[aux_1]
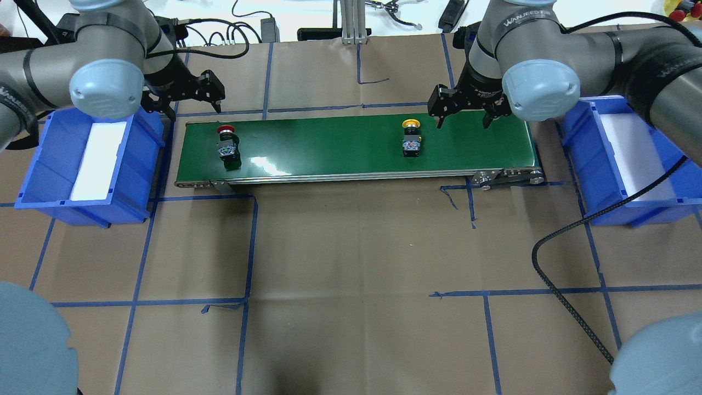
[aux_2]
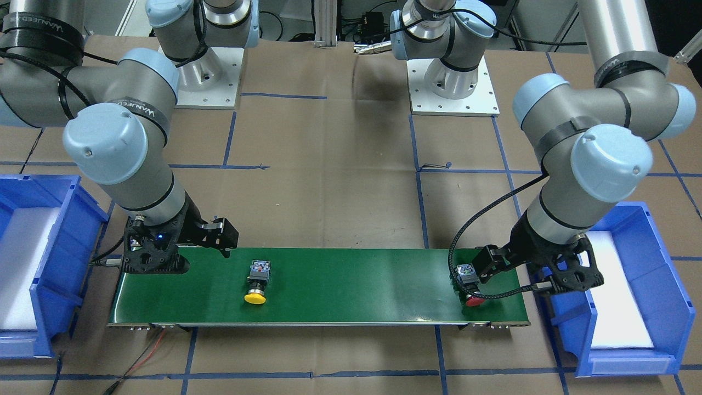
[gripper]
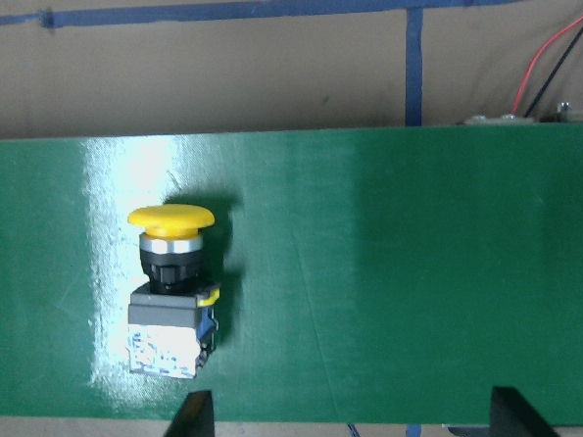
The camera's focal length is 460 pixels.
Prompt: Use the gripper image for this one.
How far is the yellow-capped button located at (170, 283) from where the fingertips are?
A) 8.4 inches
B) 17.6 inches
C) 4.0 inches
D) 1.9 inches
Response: C

